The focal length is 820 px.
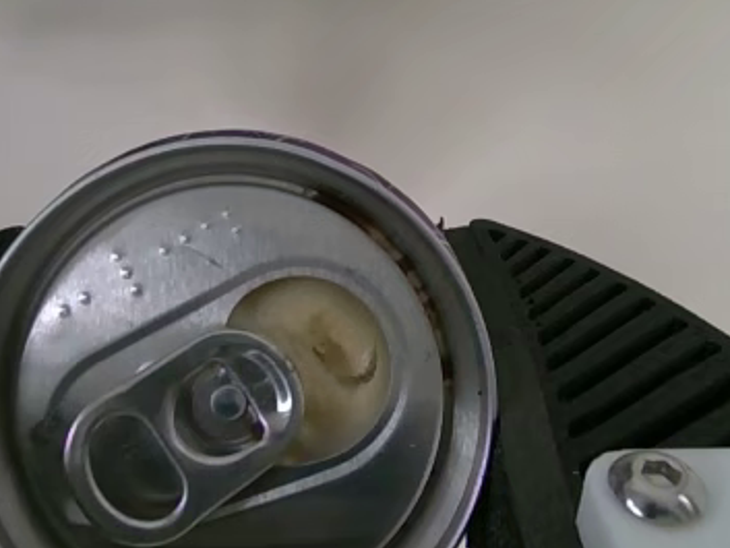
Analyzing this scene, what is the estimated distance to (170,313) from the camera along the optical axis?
8.4cm

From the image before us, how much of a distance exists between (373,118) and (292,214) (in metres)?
0.26

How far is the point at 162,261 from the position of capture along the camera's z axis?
0.09 m

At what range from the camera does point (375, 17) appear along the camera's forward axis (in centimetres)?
34.1

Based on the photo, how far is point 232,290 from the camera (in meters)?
0.09

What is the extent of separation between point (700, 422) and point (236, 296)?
4.6 cm

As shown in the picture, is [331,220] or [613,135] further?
[613,135]

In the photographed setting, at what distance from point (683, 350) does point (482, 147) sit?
0.874 feet

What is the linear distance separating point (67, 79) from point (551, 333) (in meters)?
0.29

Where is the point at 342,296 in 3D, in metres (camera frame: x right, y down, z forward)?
(-0.002, 0.002, 0.086)

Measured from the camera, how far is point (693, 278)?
0.35 metres

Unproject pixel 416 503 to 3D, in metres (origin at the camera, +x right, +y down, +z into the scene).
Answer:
(0.005, 0.023, 0.085)

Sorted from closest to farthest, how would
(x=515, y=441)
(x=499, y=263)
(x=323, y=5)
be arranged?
(x=515, y=441), (x=499, y=263), (x=323, y=5)

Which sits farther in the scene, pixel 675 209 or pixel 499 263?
pixel 675 209

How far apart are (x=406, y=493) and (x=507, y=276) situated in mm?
31

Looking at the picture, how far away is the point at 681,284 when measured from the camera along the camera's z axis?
353 mm

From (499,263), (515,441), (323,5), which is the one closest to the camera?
(515,441)

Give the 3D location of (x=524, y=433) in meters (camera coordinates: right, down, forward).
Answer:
(0.015, 0.015, 0.080)

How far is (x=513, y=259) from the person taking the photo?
105mm

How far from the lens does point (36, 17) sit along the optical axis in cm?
33.0

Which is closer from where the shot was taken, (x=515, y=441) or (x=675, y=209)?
(x=515, y=441)

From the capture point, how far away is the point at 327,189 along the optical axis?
87 millimetres
